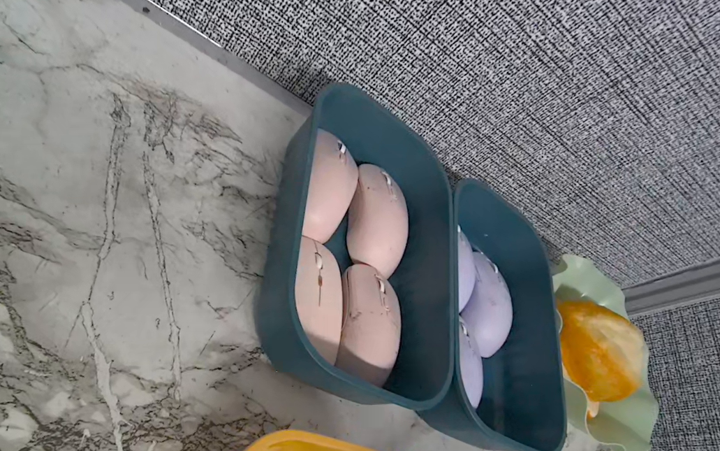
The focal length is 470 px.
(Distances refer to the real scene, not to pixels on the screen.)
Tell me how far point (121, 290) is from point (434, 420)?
10.97 inches

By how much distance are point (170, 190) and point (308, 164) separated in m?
0.10

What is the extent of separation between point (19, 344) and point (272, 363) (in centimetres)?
16.7

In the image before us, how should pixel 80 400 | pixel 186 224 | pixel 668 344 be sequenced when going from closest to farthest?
pixel 80 400, pixel 186 224, pixel 668 344

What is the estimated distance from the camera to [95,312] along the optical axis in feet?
0.84

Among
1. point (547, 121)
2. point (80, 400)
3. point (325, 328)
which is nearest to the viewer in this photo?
point (80, 400)

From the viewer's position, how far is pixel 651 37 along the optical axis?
488 mm

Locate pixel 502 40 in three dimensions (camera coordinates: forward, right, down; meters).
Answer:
(0.480, 0.119, -0.149)

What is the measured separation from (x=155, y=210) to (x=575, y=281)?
0.48 meters

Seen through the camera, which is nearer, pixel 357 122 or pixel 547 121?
pixel 357 122

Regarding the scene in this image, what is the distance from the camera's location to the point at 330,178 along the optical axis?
39.8 centimetres

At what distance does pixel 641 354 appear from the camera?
57.0 cm

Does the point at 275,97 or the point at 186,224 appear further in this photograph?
the point at 275,97

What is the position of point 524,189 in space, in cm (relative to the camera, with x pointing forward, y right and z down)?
(64.1, 19.2, -3.5)

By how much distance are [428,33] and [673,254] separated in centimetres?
51.8

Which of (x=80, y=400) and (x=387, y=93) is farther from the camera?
(x=387, y=93)

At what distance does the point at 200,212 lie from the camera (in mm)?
339

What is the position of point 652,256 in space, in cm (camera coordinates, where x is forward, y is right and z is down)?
(76.8, 40.3, 4.9)

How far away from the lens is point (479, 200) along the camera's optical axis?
51.2 centimetres

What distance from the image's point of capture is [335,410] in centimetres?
36.0

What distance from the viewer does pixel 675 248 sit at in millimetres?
752

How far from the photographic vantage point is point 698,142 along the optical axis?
0.59m

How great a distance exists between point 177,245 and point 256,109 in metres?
0.15
